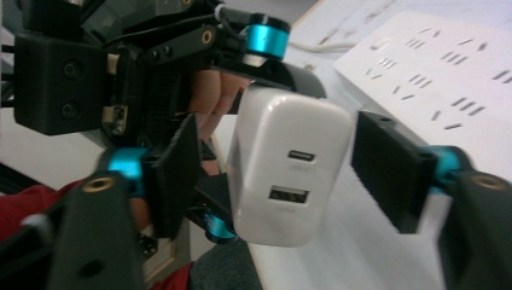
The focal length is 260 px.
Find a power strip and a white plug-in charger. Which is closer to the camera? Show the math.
Power strip: pixel (429, 68), depth ~ 18.8 cm
White plug-in charger: pixel (292, 134), depth ~ 8.6 cm
Depths: 8.6 < 18.8
Answer: white plug-in charger
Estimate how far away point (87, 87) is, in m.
0.134
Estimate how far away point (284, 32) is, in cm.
9.6
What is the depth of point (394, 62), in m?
0.217
